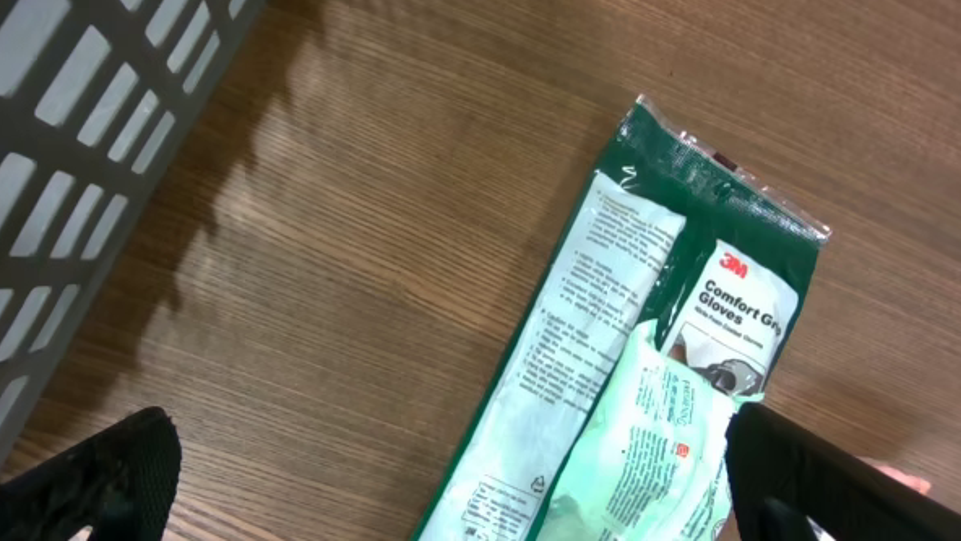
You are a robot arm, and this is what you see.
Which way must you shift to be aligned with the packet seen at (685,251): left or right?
right
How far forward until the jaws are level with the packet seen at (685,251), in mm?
171
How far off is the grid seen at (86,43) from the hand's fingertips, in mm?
134
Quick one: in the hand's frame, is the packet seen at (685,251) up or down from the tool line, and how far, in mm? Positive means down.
46
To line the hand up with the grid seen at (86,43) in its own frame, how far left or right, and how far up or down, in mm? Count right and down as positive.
-94, -61
